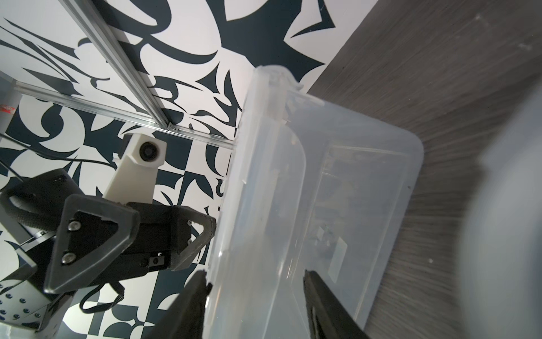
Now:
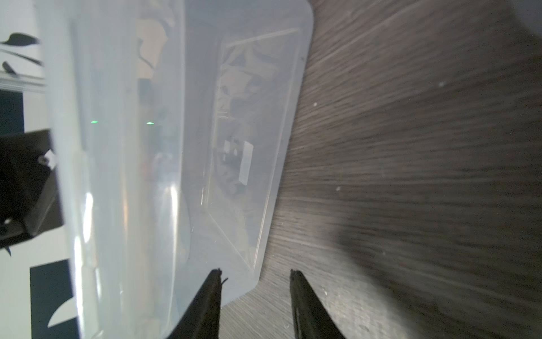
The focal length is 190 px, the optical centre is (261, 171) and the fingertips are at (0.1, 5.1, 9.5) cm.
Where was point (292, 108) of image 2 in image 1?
[394, 229]
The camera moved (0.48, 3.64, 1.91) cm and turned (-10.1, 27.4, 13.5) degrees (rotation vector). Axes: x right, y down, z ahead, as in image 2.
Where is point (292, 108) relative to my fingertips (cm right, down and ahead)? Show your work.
Match in image 1: (394, 229)
Lens distortion: small, but non-square pixels can throw off triangulation
Depth by eye: about 12.4 cm
Right of the camera: about 2.0 cm
Down from the camera: about -3.8 cm
From the fingertips = (right, down, depth) - fingertips = (2.0, -3.8, 12.4) - (0.1, 5.1, 9.5) = (1.9, -8.9, 2.9) cm
If I closed now, would that point be between the fingertips? no
